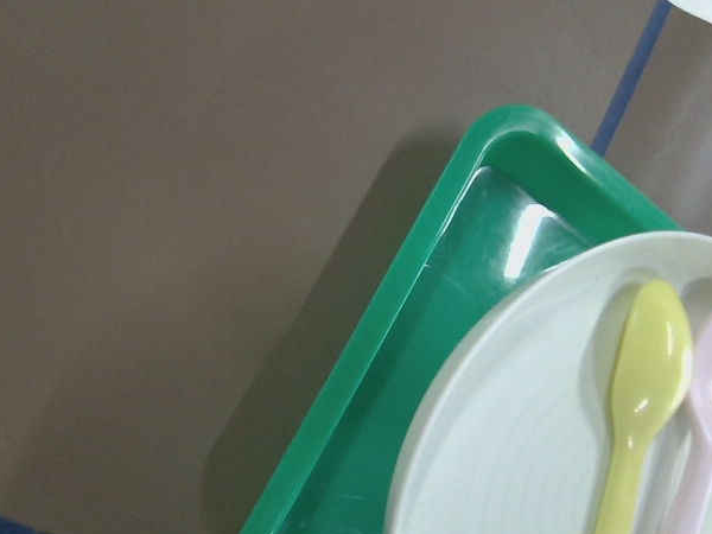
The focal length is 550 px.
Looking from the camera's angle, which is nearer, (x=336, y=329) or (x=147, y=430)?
(x=147, y=430)

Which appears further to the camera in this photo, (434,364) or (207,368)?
(434,364)

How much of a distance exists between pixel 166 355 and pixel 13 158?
0.337ft

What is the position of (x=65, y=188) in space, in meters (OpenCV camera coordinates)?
(-0.122, -0.033, 0.230)

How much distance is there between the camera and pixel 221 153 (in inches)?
9.88

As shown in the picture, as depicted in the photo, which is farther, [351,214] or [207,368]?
[351,214]

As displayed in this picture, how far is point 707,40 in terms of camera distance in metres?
0.35

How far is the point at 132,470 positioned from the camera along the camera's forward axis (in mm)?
241

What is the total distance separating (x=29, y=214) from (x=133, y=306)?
5.6cm

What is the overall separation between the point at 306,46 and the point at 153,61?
0.231 ft

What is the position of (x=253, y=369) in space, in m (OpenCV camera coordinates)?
(-0.048, 0.048, 0.258)

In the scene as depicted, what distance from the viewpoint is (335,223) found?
0.27 metres

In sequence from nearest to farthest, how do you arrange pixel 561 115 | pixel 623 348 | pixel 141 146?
pixel 623 348
pixel 141 146
pixel 561 115

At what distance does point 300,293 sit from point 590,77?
209 millimetres

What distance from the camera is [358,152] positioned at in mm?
274

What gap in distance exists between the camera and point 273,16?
0.845 feet

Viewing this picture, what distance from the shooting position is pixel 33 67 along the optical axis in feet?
0.74

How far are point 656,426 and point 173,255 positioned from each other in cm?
20.0

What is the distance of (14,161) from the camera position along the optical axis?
8.79 inches

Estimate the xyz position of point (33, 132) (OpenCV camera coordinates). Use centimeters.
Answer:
(-13.2, -5.5, 22.5)

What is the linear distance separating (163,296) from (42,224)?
0.185 ft

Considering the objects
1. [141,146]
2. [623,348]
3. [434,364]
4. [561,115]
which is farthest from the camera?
[561,115]

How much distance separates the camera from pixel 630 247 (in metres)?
0.17
